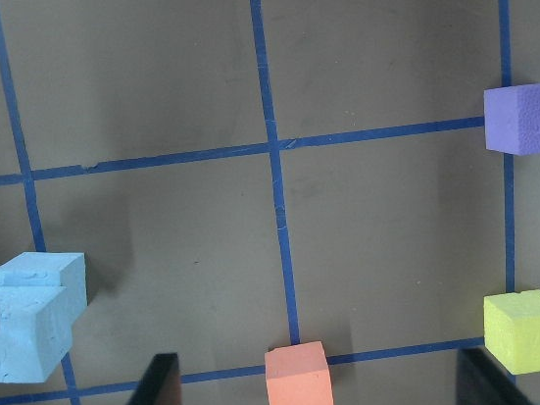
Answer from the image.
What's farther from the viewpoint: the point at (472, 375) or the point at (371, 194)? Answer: the point at (371, 194)
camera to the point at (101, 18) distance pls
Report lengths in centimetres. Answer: 42.7 cm
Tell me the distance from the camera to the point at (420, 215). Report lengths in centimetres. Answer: 46.7 cm
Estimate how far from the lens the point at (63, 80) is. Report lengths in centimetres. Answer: 43.7 cm
